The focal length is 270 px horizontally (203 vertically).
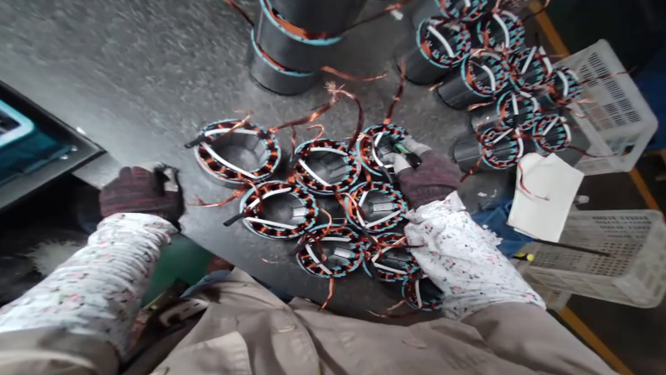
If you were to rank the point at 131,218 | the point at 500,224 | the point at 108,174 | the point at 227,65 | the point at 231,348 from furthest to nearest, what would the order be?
the point at 500,224, the point at 227,65, the point at 108,174, the point at 131,218, the point at 231,348

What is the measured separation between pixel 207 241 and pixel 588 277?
144.9 centimetres

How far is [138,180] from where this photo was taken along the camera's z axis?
0.351 metres

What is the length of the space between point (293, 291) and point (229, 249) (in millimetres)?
157

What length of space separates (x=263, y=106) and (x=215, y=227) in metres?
0.282

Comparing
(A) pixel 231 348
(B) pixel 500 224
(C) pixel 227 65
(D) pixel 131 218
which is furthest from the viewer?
(B) pixel 500 224

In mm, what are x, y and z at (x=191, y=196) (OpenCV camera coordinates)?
(-229, 22, 430)

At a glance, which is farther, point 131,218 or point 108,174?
point 108,174

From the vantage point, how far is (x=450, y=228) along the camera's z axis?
14.31 inches

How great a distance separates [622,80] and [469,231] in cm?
157.0

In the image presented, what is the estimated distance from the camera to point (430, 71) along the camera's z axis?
0.626 m

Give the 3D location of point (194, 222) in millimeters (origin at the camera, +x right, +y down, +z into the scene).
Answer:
(-226, 78, 423)

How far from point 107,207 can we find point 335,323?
1.167 feet

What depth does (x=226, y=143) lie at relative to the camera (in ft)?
1.491

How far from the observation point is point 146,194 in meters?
0.350

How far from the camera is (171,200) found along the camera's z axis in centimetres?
37.6

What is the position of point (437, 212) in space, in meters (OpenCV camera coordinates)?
(0.146, 0.051, 0.385)

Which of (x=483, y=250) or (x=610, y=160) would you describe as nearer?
(x=483, y=250)

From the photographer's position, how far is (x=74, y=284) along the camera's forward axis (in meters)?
0.200

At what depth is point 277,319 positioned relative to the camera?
0.270 meters

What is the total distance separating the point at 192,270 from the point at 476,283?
3.556 ft

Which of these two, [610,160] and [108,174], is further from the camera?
[610,160]

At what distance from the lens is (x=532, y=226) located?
627mm
